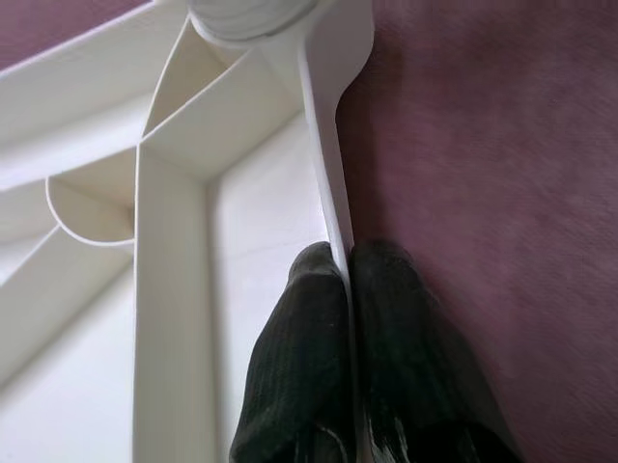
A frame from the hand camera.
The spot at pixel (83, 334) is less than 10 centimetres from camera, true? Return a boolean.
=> false
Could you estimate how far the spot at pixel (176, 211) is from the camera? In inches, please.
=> Depth: 5.6 inches.
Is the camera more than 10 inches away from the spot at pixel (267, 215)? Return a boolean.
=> false
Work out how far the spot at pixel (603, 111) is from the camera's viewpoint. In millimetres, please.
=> That's 98 millimetres.
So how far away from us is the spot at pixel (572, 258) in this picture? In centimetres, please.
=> It's 9.2 centimetres away.
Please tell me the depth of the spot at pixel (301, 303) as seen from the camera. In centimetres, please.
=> The camera is 6.7 centimetres from the spot at pixel (301, 303).
